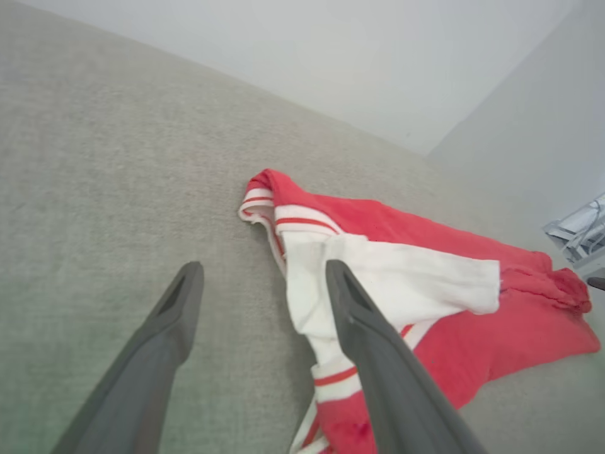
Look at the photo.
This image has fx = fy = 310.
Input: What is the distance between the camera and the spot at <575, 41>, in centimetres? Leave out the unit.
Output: 68.8
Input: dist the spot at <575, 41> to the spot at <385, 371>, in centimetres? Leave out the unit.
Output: 93.3
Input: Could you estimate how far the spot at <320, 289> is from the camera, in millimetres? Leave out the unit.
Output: 164
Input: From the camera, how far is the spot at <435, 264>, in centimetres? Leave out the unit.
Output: 19.4
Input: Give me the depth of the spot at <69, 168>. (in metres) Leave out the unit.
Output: 0.159
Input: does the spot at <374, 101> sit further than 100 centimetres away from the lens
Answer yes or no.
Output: No
